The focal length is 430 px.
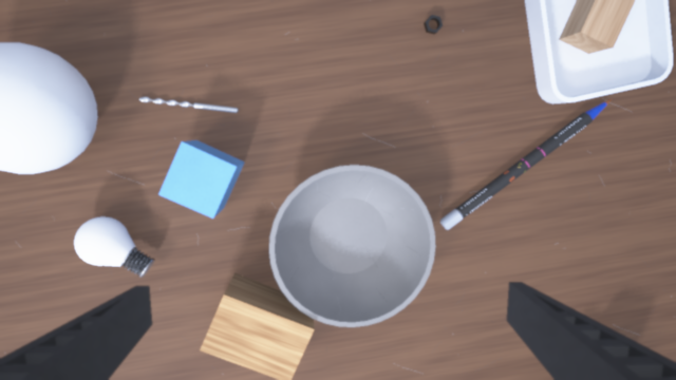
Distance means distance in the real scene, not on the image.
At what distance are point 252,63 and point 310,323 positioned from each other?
0.526 ft

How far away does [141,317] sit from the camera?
11.6 centimetres

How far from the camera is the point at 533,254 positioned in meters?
0.29

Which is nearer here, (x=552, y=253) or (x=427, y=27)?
(x=427, y=27)

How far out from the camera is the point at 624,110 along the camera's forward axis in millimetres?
283

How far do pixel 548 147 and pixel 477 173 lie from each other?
0.05 metres

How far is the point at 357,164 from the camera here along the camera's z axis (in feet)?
0.90

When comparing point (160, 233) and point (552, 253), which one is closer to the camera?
point (160, 233)

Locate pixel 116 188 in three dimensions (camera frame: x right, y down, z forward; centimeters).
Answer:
(-13.7, -0.1, 26.6)

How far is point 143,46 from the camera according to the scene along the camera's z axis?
255 mm

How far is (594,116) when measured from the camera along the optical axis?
274 mm

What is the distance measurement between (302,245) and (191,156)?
0.09 metres

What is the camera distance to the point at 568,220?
0.29 metres

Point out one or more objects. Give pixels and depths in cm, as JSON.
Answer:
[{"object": "pen", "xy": [521, 167], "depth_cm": 27.5}, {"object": "nut", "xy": [437, 21], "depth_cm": 26.3}, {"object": "bulb", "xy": [110, 246], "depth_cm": 24.6}, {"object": "bowl", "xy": [352, 246], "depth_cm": 27.8}, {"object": "ball", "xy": [41, 110], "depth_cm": 20.2}, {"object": "block", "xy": [201, 177], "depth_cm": 23.7}]

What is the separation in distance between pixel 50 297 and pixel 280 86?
0.651ft

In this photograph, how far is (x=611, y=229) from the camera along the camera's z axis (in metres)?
0.29

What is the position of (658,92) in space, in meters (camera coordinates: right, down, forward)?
(0.212, -0.064, 0.282)
